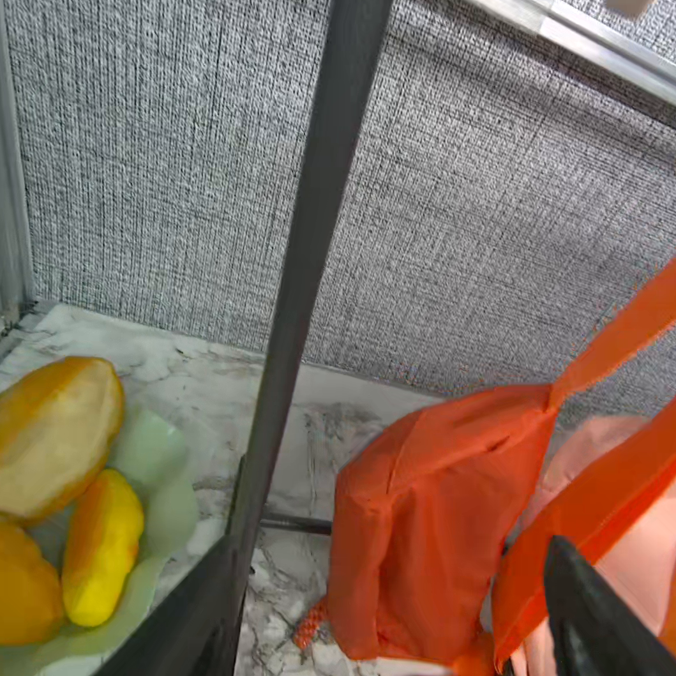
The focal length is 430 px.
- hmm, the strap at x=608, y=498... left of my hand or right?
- Easy: right.
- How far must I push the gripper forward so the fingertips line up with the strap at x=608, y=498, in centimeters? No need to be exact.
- Still 11 centimeters.
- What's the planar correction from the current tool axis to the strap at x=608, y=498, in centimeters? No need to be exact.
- You'd move 13 centimeters right and 11 centimeters down.
